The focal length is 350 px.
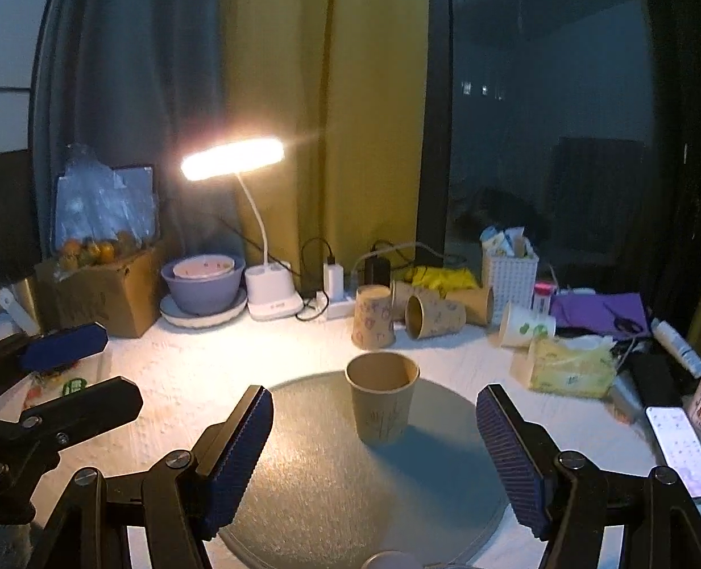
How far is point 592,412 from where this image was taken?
1.130 feet

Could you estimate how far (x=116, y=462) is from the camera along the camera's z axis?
28.8cm

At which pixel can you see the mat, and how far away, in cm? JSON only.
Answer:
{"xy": [362, 493], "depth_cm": 28.1}

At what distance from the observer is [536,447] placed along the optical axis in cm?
7.3

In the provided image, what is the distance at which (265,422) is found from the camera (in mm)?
106

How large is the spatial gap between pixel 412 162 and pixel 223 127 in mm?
353

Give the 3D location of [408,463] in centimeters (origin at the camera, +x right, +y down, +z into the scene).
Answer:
(5.6, 17.8, 31.4)

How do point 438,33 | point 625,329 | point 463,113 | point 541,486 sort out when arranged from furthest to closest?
point 463,113
point 438,33
point 625,329
point 541,486

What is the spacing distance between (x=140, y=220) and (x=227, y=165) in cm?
26.2

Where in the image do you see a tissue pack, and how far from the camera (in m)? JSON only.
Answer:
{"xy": [573, 366], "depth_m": 0.372}

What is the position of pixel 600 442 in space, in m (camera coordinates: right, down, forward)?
(0.284, 0.181, 0.296)

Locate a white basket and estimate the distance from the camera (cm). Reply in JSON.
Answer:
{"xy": [509, 264], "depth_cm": 58.5}

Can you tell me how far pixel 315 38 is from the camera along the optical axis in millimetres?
517

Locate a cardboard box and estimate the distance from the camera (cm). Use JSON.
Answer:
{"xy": [101, 288], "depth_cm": 48.8}

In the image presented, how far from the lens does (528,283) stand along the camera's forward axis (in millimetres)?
586

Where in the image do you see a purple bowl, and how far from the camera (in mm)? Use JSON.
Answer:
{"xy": [203, 286], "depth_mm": 567}

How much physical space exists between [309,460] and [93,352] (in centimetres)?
23.5

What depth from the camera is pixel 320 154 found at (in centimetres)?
61.3

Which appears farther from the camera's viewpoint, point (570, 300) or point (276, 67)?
point (570, 300)

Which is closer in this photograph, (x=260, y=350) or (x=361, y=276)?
(x=260, y=350)

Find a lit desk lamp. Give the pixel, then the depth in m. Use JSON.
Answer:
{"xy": [265, 293], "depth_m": 0.652}

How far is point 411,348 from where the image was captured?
1.750 ft

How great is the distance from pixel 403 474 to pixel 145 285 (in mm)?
526
